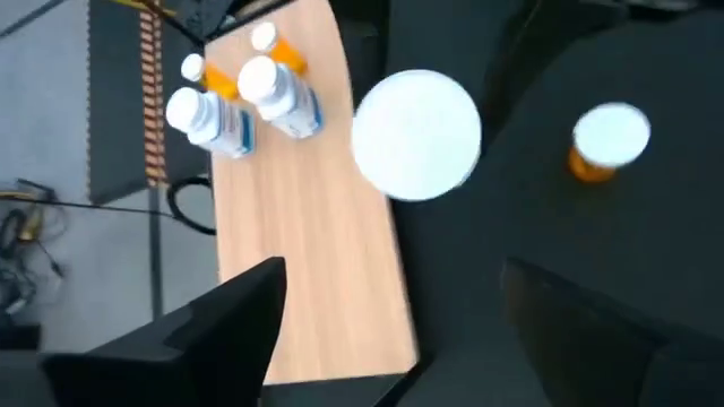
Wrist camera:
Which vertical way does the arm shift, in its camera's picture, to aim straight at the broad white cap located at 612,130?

up

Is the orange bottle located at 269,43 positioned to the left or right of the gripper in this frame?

left

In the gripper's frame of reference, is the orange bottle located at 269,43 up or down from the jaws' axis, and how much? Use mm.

82 up

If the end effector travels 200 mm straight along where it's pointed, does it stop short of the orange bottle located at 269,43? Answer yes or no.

yes

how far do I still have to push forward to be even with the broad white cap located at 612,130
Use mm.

158

